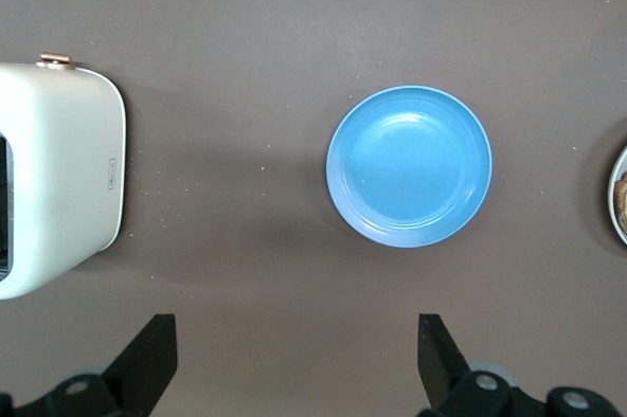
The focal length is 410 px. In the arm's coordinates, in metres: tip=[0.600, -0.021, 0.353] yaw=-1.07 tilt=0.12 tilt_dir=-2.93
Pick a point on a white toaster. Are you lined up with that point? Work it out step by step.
White toaster: at (53, 114)
Going straight down, the gripper lands at: (325, 162)
Gap right in the picture ≈ -0.246 m
Gap up in the picture ≈ 0.070 m
Picture right, in the arm's axes = (cos(yaw), sin(yaw)) = (cos(-1.07), sin(-1.07)) = (0.480, -0.877)
Picture up, in the arm's axes = (-sin(yaw), cos(yaw)) = (0.877, 0.480)
Move = gap right × picture right + gap up × picture up = -0.246 × (0.480, -0.877) + 0.070 × (0.877, 0.480) = (-0.057, 0.249) m
New position = tip + move = (0.600, -0.021) + (-0.057, 0.249) = (0.543, 0.228) m
Length of the move = √((-0.057)² + 0.249²) = 0.255 m
Lined up (within 0.02 m)? 0.255 ≥ 0.02, so no
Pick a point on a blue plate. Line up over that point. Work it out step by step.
Blue plate: at (409, 165)
Going straight down, the gripper lands at: (325, 162)
Gap right in the picture ≈ 0.103 m
Gap up in the picture ≈ -0.009 m
Picture right, in the arm's axes = (cos(yaw), sin(yaw)) = (cos(-1.07), sin(-1.07)) = (0.480, -0.877)
Picture up, in the arm's axes = (-sin(yaw), cos(yaw)) = (0.877, 0.480)
Move = gap right × picture right + gap up × picture up = 0.103 × (0.480, -0.877) + (-0.009) × (0.877, 0.480) = (0.042, -0.095) m
New position = tip + move = (0.600, -0.021) + (0.042, -0.095) = (0.642, -0.116) m
Length of the move = √(0.042² + (-0.095)²) = 0.104 m
Lined up before moving (within 0.02 m)? 0.104 ≥ 0.02, so no
